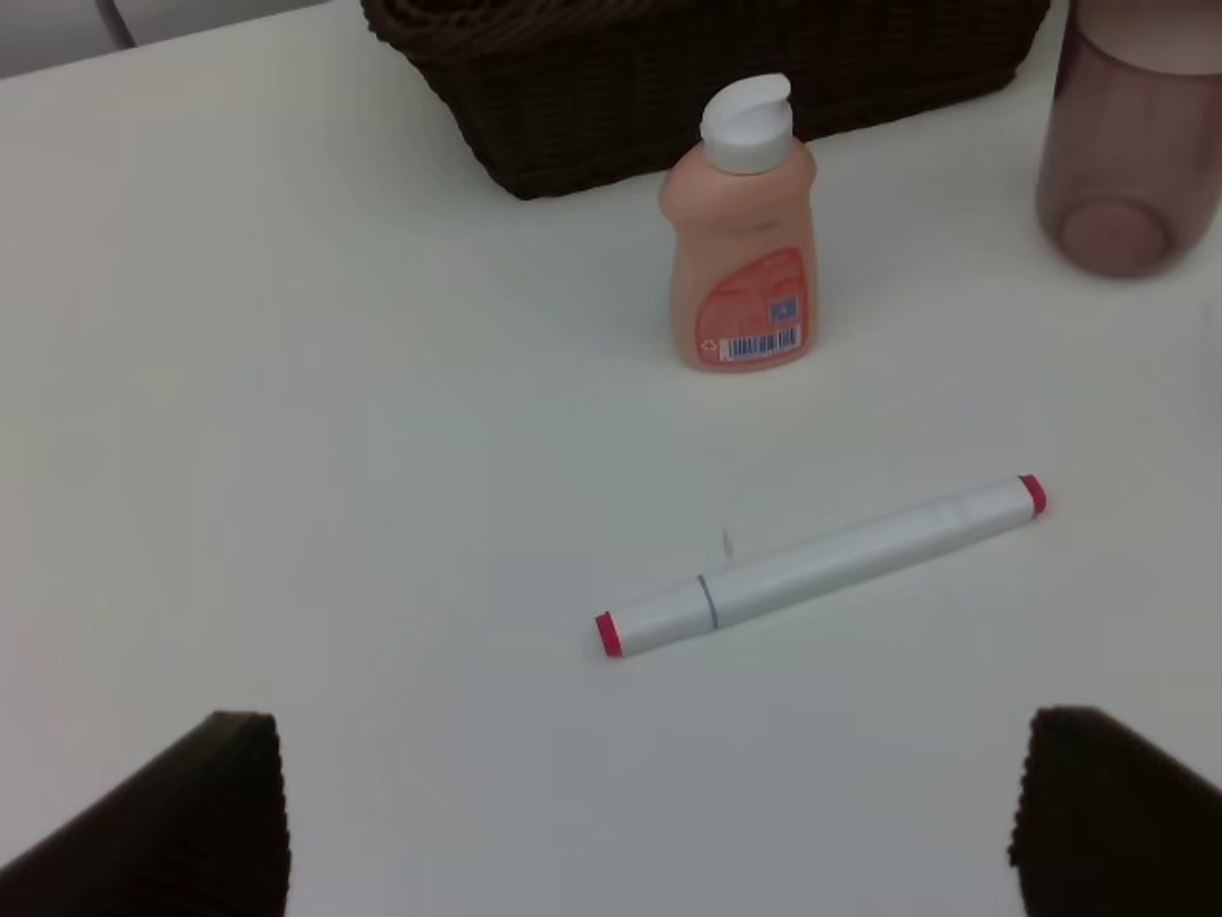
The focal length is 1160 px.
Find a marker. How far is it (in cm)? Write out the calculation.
Position in the image: (821, 562)
Opposite edges: (600, 637), (1044, 495)
Apparent size = sqrt((1044 - 600)^2 + (637 - 495)^2) = 466 px
True size: about 15.6 cm
Depth = focal length * true size / apparent size = 1160 * 15.6 / 466 = 38.8 cm
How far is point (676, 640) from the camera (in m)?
0.382
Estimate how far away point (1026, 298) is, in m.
0.456
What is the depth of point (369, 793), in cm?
36.3
